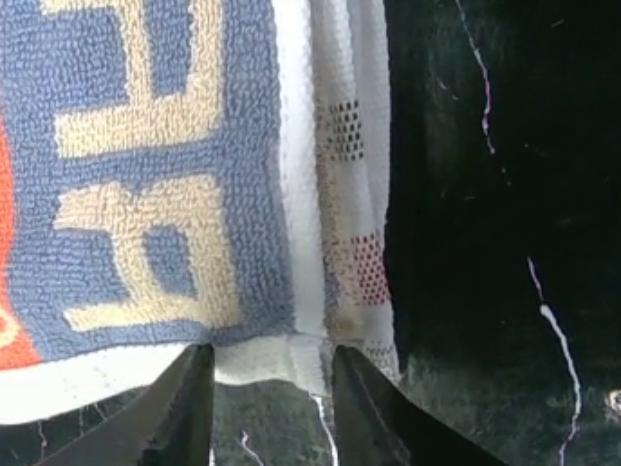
The spot at (360,342) has a depth from the camera of 0.145 m.
The 3D distance between the spot at (360,342) and the spot at (105,389) comes to 0.063 m.
Between the spot at (488,152) and the spot at (105,389), the one closer to the camera is the spot at (488,152).
The estimated distance from the spot at (172,228) to the spot at (179,49) is 0.034 m.
From the camera's viewpoint, the closer of the spot at (367,372) and the spot at (2,217) is the spot at (367,372).
The estimated depth of the spot at (179,49) from the camera is 0.130 m.
In camera coordinates, the spot at (172,228) has a depth of 0.141 m.
